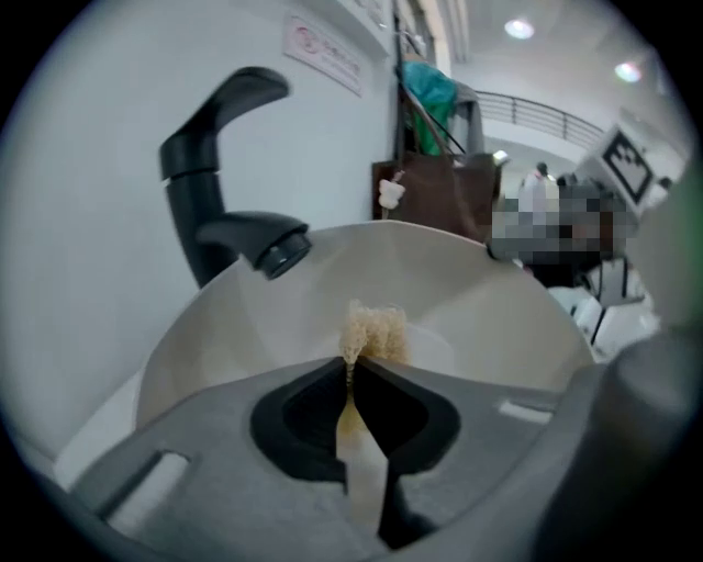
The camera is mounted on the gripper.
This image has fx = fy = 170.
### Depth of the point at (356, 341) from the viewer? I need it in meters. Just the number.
0.11

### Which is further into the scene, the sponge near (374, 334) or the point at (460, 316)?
point at (460, 316)

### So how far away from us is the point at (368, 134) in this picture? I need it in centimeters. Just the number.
39

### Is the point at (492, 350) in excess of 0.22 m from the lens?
no

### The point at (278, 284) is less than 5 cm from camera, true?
no

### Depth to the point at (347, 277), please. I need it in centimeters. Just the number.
17

